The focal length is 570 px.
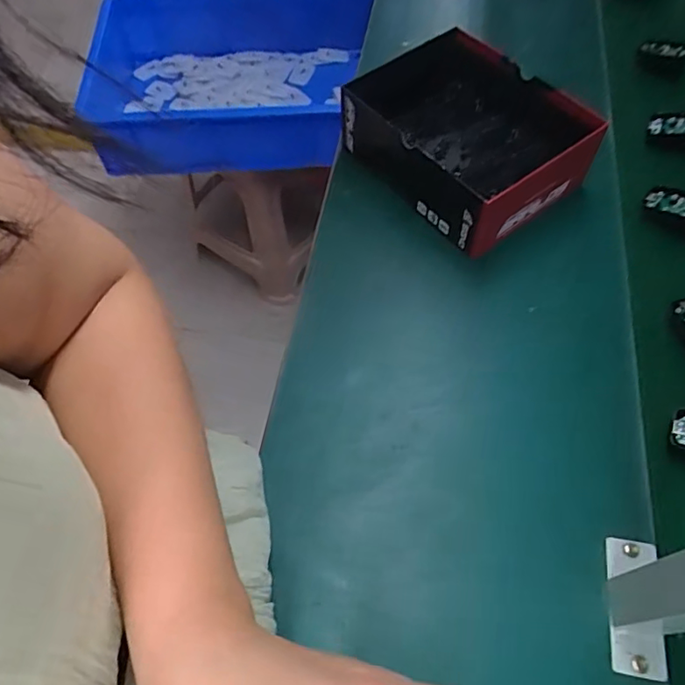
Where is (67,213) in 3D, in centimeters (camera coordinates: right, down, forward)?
(-12.7, -5.9, 26.2)

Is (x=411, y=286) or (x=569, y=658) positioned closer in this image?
(x=569, y=658)

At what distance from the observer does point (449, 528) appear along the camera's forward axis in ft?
1.602

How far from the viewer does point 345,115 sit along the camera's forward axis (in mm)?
684

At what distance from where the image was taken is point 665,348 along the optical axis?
581mm

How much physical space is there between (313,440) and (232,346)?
41.45 inches

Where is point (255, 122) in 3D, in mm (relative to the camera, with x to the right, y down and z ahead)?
(-160, -404, 1043)

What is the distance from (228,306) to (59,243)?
134.8 cm

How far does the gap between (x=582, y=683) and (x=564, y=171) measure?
49.8cm

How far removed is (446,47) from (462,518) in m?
0.589

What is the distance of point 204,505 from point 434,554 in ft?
1.006

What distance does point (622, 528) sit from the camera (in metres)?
0.482

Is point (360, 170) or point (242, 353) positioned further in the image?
point (242, 353)

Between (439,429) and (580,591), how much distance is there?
174 mm

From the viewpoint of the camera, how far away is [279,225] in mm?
1369

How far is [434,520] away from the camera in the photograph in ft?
1.611

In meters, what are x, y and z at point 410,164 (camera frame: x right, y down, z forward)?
(0.076, -0.200, 0.640)

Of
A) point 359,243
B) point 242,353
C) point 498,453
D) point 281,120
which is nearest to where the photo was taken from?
point 498,453

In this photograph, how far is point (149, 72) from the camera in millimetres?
1317

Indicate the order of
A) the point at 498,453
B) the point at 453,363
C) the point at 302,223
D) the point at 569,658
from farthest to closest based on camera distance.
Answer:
the point at 302,223 → the point at 453,363 → the point at 498,453 → the point at 569,658

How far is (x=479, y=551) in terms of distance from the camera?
0.479 m

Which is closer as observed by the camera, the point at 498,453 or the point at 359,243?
the point at 498,453

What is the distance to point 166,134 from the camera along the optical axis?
110.2 centimetres
